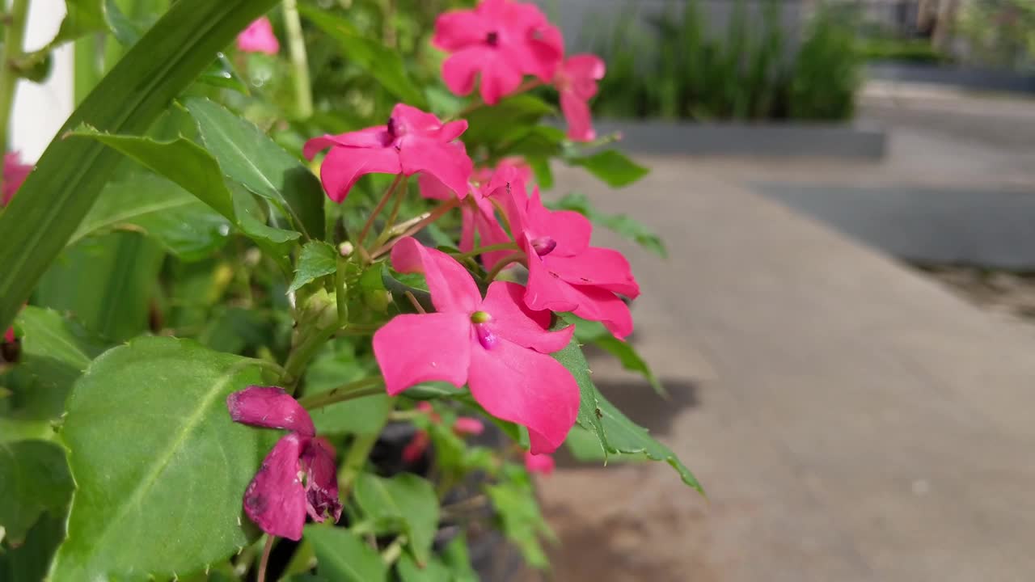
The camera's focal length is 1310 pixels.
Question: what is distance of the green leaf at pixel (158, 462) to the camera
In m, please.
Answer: 0.207 metres

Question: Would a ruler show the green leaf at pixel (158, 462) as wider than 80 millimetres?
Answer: No

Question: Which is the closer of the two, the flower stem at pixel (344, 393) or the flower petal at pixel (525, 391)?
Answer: The flower petal

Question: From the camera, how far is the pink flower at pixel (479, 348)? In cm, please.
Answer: 20.5 centimetres

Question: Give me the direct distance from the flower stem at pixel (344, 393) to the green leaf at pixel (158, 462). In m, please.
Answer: 0.059 metres

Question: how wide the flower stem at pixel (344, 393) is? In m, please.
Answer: 0.003 metres

